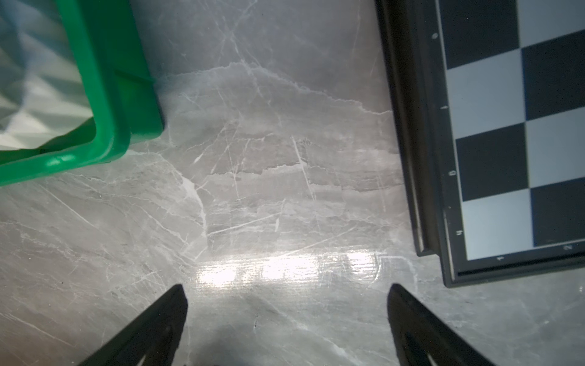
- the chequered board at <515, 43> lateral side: Right
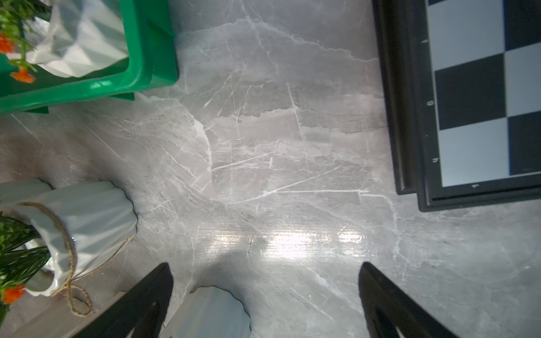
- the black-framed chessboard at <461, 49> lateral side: Right
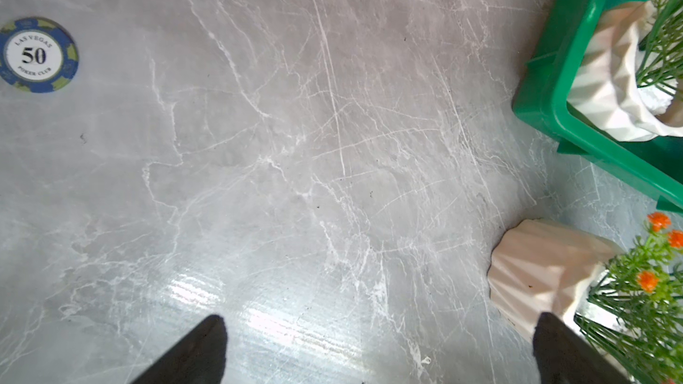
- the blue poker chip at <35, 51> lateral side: Left
